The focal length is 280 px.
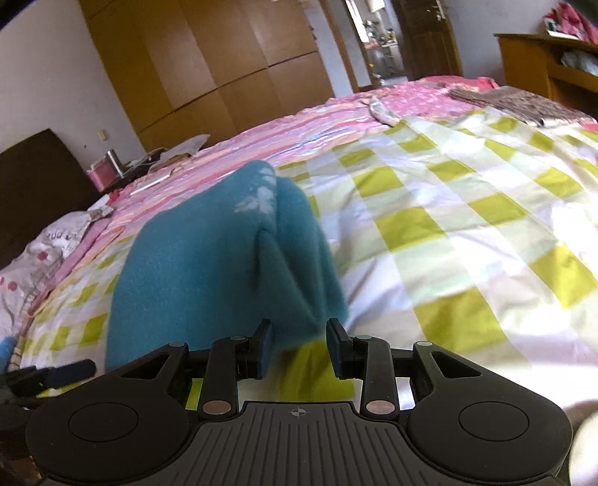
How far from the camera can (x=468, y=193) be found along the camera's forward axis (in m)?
0.274

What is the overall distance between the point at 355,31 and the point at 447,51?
194.5 centimetres

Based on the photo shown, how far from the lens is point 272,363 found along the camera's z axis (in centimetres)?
20.0

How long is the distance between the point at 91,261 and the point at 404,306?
2.635 ft

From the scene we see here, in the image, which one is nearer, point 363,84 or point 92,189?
point 92,189

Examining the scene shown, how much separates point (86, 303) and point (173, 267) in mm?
339

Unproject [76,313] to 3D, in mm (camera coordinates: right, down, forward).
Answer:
(-412, 100, 387)

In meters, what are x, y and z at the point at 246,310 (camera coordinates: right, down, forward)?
(-0.037, 0.036, 0.189)

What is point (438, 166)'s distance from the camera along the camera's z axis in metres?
0.339

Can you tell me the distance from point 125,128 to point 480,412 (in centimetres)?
263.5

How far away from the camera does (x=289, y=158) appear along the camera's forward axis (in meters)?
0.578

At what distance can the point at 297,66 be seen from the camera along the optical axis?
5.903 feet

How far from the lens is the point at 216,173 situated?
2.358ft

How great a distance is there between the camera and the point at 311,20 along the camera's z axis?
1.677 meters

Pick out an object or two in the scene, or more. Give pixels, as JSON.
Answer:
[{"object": "grey patterned cloth", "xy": [516, 101]}]

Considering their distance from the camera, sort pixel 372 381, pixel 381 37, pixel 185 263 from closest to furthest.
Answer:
pixel 372 381 → pixel 185 263 → pixel 381 37

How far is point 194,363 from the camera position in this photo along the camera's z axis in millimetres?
81

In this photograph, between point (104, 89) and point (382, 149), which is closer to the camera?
point (382, 149)
